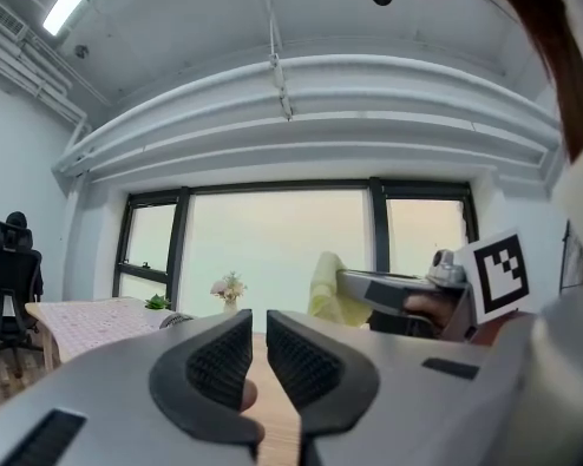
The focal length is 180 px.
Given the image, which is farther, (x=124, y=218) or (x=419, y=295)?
(x=124, y=218)

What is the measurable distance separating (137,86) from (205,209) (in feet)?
7.062

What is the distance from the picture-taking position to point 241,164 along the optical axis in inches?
46.78

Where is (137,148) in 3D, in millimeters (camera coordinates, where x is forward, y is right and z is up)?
(1092, -1310, 737)

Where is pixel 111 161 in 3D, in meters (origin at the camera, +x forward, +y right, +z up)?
(1.231, -1.892, 0.763)

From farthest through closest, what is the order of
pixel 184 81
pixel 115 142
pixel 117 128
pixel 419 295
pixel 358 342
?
pixel 184 81 → pixel 115 142 → pixel 117 128 → pixel 419 295 → pixel 358 342

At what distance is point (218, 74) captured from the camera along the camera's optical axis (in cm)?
68.0

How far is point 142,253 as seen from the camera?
5.107ft

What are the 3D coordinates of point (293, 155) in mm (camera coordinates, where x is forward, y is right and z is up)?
(1154, 22, 531)

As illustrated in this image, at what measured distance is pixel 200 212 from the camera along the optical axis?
1.549m

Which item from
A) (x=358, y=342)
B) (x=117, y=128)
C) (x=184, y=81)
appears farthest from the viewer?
(x=184, y=81)

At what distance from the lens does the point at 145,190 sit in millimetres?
1558

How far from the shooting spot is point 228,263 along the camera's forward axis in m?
1.429

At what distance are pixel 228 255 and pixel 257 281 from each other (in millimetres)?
339

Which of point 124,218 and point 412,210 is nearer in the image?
point 412,210

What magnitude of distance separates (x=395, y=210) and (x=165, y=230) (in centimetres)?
210.9

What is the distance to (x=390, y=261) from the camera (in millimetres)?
1251

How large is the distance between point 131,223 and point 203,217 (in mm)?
1082

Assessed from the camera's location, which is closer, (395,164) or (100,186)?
(395,164)

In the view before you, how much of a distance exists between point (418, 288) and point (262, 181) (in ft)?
4.731

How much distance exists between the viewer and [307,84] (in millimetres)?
761

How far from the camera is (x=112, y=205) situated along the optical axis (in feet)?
4.651

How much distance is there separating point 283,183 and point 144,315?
137.1 cm
